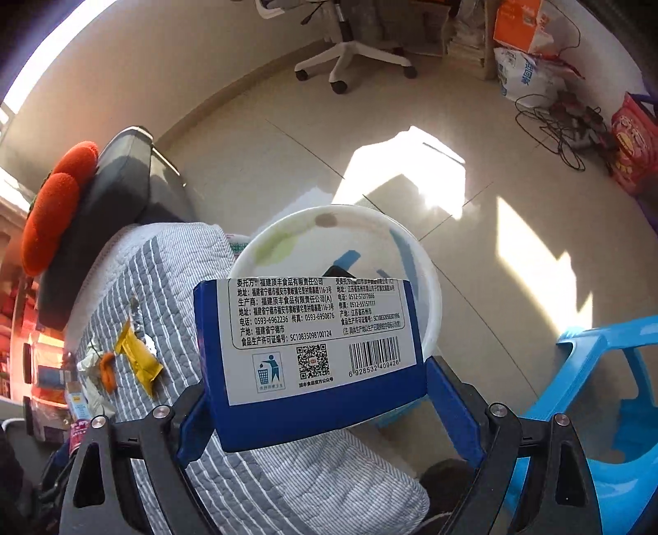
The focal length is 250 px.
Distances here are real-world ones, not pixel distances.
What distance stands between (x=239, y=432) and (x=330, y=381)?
0.037m

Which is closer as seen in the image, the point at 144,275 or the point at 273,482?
the point at 273,482

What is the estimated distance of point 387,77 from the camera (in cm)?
77.2

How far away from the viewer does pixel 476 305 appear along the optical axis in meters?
0.443

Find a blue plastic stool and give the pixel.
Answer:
[596, 412]

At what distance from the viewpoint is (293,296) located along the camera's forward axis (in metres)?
0.090

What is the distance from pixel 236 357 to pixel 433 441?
46.1cm

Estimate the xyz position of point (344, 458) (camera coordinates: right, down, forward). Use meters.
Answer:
(0.014, 0.172, 0.216)

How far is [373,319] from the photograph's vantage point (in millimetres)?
100

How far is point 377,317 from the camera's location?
0.332ft

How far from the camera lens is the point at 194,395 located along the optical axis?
0.254ft

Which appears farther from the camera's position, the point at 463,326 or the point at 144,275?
the point at 463,326

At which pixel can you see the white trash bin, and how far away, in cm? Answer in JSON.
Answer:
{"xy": [415, 251], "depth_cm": 19.3}

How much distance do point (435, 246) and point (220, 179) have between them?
736 millimetres

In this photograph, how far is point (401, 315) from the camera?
0.107 m

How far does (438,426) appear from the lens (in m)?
0.391

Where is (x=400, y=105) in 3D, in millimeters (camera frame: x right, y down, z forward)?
(244, -638, 687)

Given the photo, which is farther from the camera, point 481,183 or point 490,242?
point 481,183

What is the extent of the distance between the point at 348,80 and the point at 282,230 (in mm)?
1028
